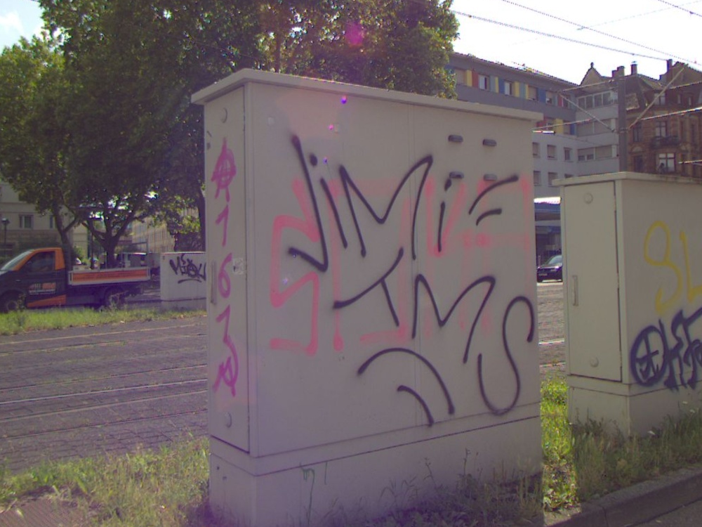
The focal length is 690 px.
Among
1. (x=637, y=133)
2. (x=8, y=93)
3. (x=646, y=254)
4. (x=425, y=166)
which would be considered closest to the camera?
(x=425, y=166)

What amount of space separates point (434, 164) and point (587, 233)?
69.5 inches

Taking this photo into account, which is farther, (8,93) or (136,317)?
(8,93)

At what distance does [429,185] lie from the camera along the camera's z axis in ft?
12.5

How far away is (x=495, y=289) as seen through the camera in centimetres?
414

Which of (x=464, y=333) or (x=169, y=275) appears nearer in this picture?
(x=464, y=333)

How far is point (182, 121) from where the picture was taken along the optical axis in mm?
36741

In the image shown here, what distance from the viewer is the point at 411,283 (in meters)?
3.71

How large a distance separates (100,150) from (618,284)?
101 ft

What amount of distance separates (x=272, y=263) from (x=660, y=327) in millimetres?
3320

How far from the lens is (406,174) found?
373 cm

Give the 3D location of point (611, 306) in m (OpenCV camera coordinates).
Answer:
(1.80, 0.28, 4.97)

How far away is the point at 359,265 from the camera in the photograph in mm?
3539

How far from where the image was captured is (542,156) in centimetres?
7355

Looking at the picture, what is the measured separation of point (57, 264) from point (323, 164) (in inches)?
719

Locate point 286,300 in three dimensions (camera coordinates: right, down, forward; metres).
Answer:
(-0.31, 0.16, 3.28)

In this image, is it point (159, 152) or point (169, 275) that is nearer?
point (169, 275)

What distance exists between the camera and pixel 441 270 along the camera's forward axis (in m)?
3.89

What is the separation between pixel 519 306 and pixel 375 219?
1193mm

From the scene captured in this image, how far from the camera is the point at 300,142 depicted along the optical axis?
10.9ft

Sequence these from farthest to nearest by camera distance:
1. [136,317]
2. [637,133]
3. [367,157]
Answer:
[637,133] > [136,317] > [367,157]

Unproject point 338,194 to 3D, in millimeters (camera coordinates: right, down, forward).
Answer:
(-68, -330, 3462)

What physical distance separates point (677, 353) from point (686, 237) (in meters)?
0.85
